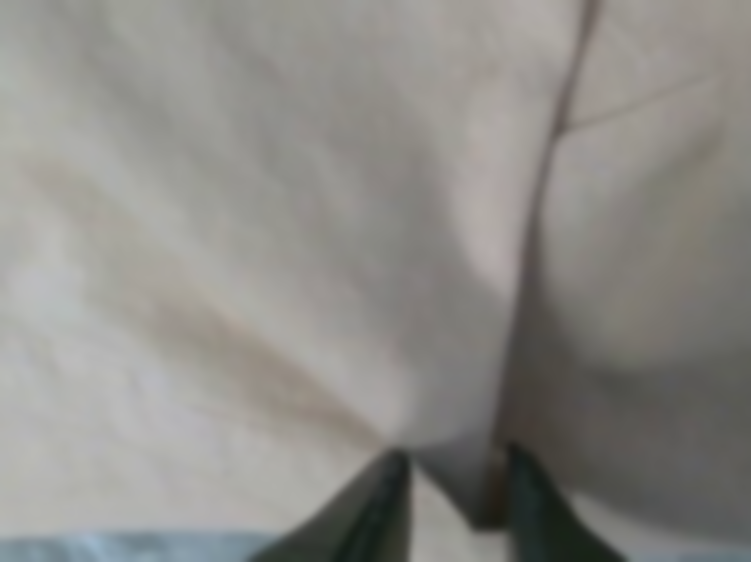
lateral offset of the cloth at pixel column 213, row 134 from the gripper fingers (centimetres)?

4.1 cm to the left

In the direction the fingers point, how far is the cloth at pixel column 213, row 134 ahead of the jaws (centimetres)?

Approximately 4.0 cm

